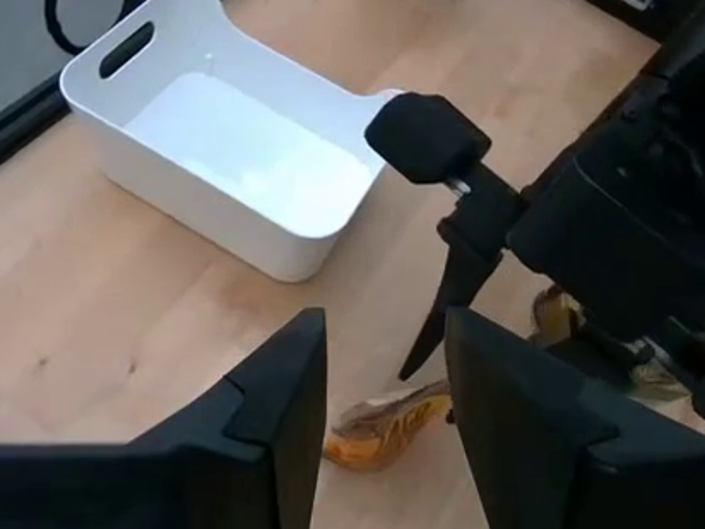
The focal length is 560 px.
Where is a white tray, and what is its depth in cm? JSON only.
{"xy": [230, 132], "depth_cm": 42.6}
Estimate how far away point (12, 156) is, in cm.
38.5
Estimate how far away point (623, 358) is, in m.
0.215
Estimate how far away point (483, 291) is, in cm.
40.6
